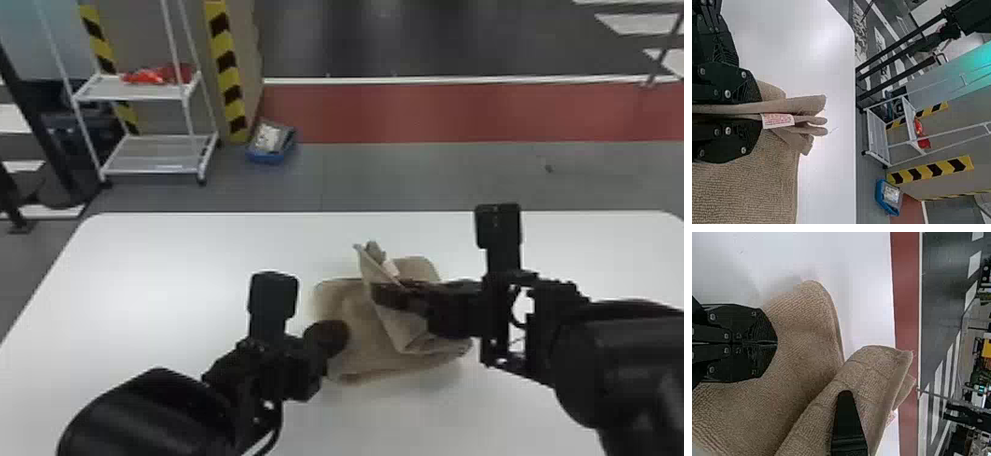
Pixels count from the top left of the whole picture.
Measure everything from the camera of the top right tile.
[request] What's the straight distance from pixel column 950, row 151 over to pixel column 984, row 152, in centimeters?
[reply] 24.9 cm
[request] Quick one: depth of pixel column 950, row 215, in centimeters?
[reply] 338.1 cm
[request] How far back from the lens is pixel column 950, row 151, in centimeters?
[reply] 187.5 cm
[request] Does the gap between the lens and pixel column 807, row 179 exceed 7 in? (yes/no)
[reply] yes
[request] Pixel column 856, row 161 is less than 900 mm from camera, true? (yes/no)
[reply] no
